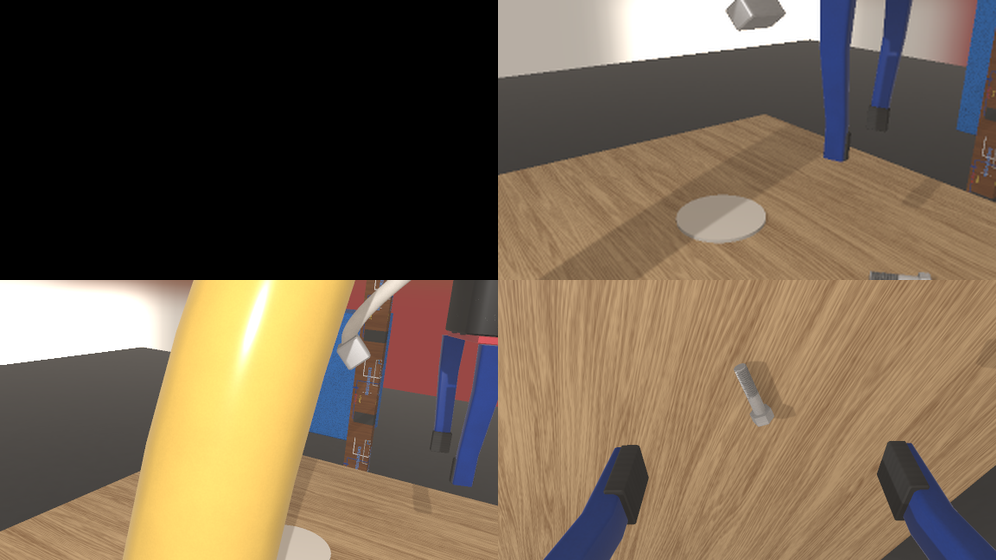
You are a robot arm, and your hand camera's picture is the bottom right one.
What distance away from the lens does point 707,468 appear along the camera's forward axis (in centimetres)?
32.6

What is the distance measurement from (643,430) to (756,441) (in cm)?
9.9

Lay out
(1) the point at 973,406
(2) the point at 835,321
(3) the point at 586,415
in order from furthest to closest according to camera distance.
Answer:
(3) the point at 586,415 > (1) the point at 973,406 > (2) the point at 835,321

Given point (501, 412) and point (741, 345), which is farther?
point (501, 412)

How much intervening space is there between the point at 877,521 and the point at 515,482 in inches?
15.00

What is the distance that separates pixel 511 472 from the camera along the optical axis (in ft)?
1.123

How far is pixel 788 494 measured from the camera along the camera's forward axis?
0.344 metres

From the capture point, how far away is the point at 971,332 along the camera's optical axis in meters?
0.229

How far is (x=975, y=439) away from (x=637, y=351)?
282 mm

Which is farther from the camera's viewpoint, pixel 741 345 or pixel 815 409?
pixel 815 409

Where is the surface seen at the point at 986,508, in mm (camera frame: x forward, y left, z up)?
(1493, -1046, -386)

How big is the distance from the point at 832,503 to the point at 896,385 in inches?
5.81

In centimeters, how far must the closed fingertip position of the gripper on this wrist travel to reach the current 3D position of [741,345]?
12.8

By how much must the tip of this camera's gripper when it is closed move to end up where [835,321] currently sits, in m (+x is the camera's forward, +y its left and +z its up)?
(0.093, -0.053, 0.082)

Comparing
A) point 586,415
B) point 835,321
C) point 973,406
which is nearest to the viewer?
point 835,321

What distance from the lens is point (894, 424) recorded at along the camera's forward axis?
282mm

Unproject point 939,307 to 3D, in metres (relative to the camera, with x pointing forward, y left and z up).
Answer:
(0.219, -0.124, 0.072)

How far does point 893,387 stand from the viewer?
258mm

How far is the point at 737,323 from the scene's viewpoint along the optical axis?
9.13 inches

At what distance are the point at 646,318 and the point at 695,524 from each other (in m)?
0.242

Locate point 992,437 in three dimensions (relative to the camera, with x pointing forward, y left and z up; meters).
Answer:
(0.285, -0.205, -0.015)

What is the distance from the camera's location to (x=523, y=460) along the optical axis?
0.329 meters

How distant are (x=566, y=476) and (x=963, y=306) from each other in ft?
1.202

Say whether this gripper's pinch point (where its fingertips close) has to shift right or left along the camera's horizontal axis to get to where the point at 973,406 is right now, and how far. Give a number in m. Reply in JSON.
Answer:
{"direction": "right", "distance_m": 0.171}

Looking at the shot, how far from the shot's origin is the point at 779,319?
229 mm
